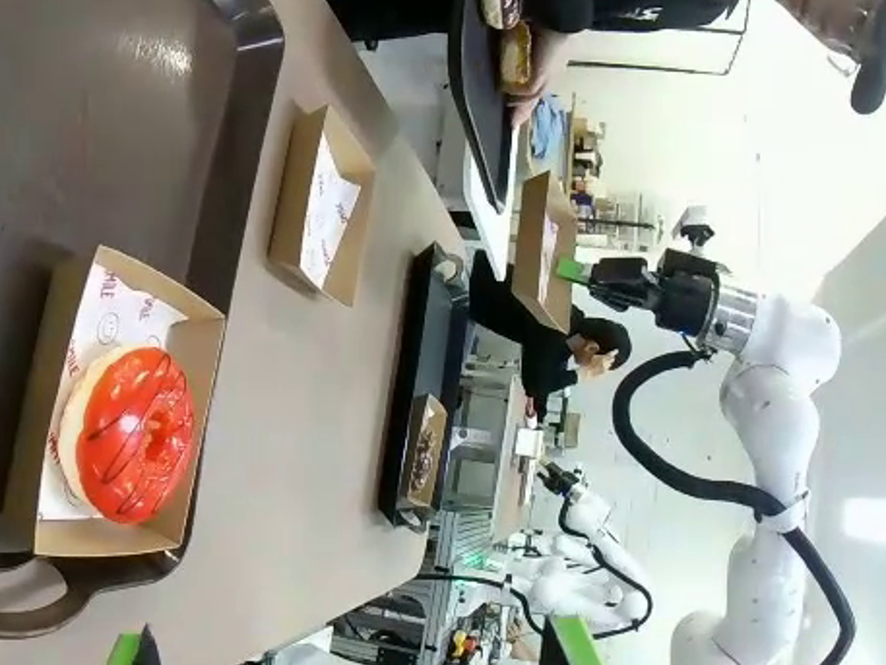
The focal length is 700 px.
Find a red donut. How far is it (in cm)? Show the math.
Position in the image: (126, 421)
Edge pixels: (126, 349), (126, 522)
Size in the image = 522 - 349 = 173 px
Physical size: about 9.0 cm
Distance = focal length * physical size / size in the image = 700 * 9.0 / 173 = 36.4 cm
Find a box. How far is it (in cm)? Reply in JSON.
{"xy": [196, 338], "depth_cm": 41.2}
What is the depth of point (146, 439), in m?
0.351
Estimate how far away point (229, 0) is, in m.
0.409
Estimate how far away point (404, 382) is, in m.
0.913
